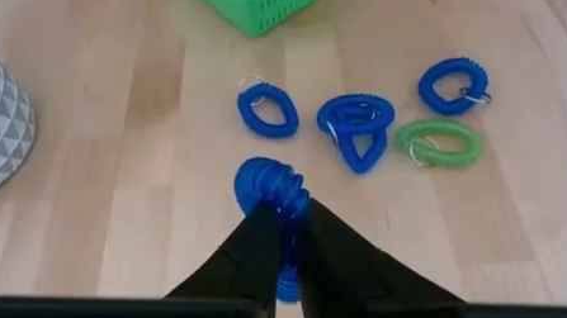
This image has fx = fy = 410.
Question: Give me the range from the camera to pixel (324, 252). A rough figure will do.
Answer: 8 cm, roughly.

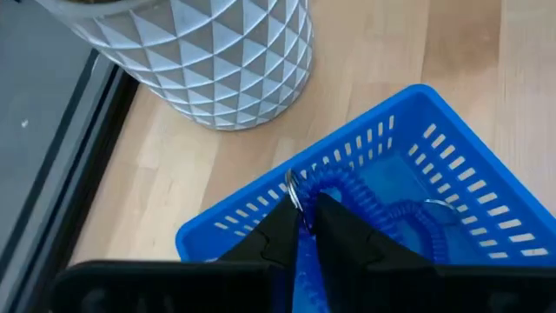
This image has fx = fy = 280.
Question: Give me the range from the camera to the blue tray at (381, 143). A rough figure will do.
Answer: 17 cm, roughly.

